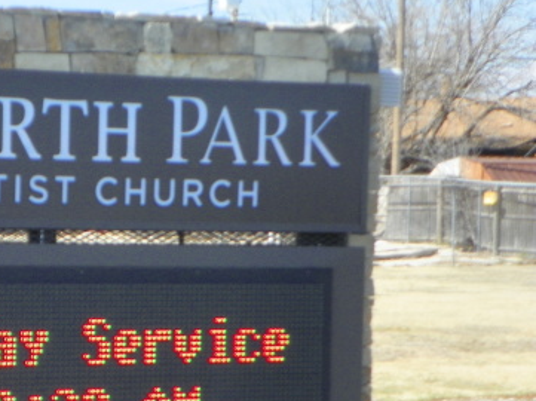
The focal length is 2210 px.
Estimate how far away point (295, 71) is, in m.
8.163
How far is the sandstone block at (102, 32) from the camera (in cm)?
772.5
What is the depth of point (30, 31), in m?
7.305
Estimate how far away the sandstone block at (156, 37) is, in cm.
757.8
